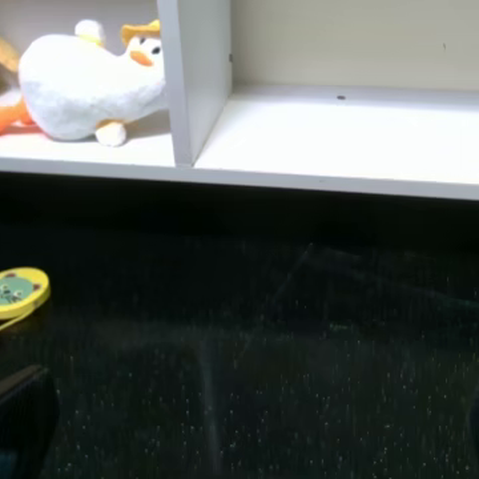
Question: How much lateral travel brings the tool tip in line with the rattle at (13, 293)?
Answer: Just about 0.187m to the left.

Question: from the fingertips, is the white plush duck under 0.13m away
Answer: no

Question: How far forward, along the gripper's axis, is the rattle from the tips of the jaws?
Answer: Still 0.185m.

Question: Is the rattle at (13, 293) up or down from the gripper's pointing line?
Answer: The gripper should go down.

